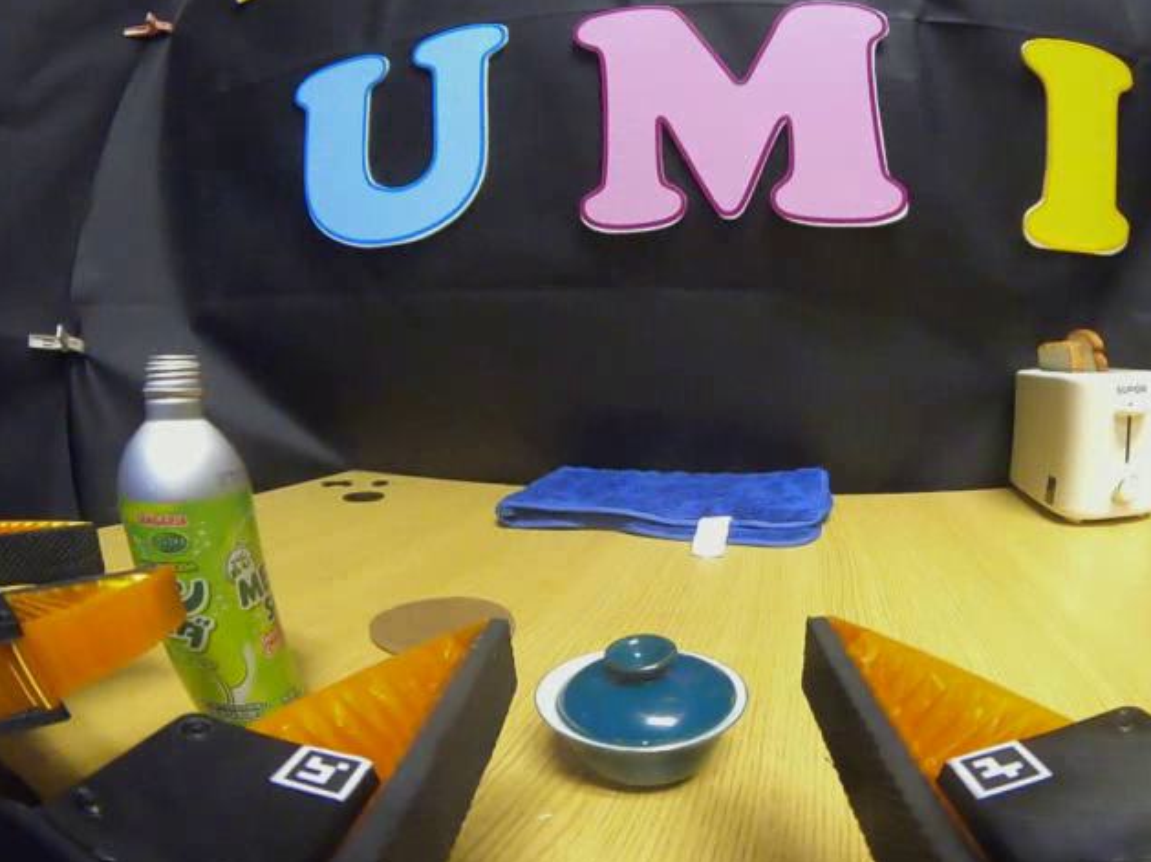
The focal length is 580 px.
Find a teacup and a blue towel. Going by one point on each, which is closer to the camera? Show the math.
Teacup: at (643, 743), depth ~ 16.3 cm
Blue towel: at (672, 506), depth ~ 60.0 cm
Compare the depths: 16.3 < 60.0
Closer: teacup
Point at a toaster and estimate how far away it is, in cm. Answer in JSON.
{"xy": [1093, 436], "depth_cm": 44.3}
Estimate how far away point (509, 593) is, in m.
0.403
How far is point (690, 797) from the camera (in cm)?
17.4
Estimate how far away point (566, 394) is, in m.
0.718
